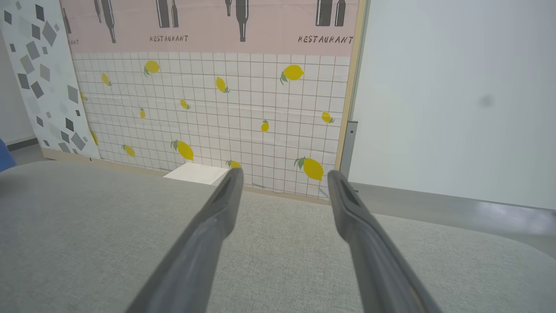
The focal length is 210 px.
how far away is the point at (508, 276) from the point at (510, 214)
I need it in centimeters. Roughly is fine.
98 cm.
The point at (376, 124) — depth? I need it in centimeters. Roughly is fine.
89 cm.
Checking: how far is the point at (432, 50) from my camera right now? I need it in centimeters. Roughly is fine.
75 cm.
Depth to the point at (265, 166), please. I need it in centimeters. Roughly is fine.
90 cm.
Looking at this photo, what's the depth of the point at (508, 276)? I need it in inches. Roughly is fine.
9 in.
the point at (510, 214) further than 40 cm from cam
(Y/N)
Y.
